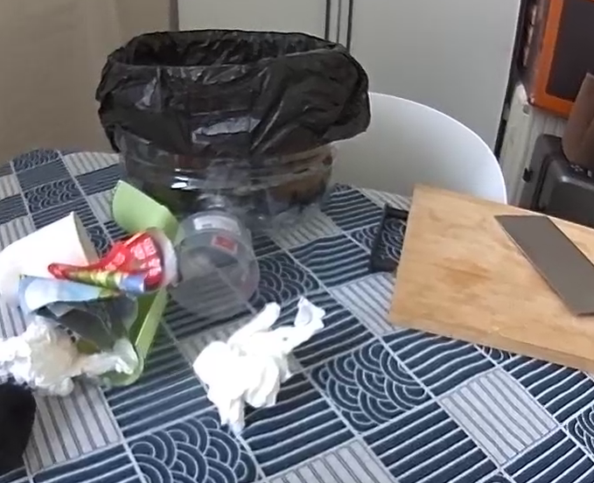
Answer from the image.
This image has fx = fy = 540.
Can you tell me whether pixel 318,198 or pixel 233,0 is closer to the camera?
Pixel 318,198 sits closer.
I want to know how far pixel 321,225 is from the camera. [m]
Depth: 0.594 metres.
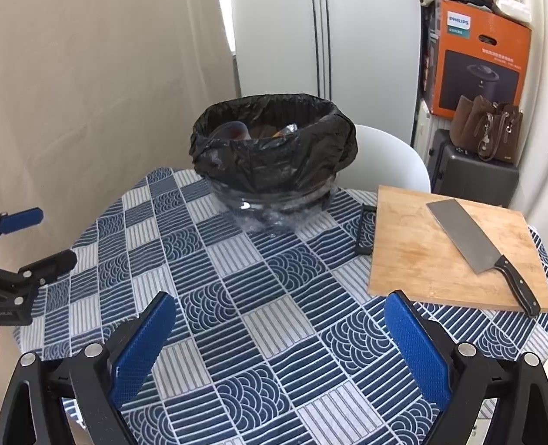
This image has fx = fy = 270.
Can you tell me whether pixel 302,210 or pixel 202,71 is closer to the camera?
Pixel 302,210 sits closer.
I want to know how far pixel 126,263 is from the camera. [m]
Depth: 0.444 metres.
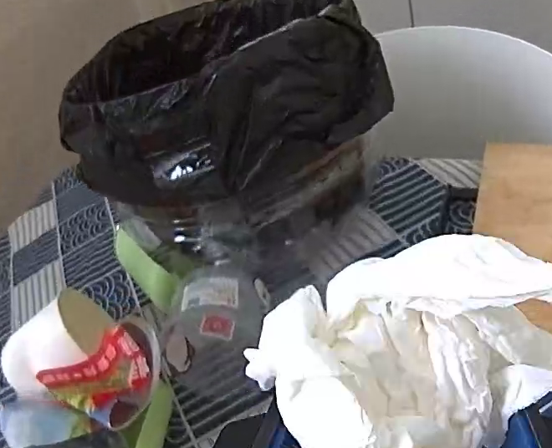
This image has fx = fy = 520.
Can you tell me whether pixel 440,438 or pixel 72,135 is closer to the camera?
Pixel 440,438 sits closer.
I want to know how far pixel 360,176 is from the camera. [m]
Depth: 0.403 metres.
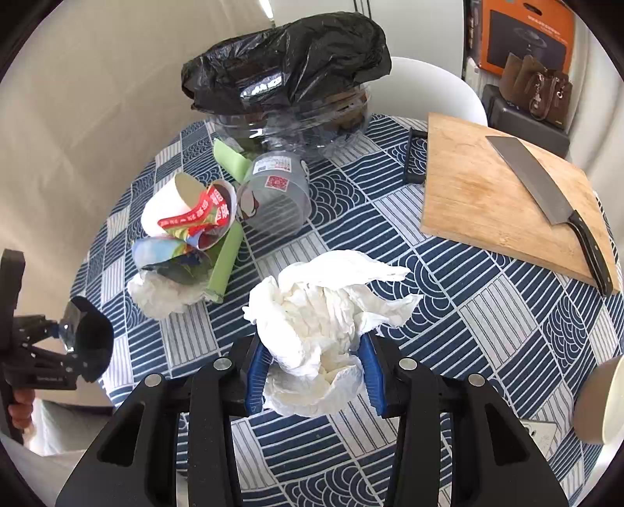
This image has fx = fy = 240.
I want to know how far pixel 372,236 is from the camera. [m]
Depth: 0.245 metres.
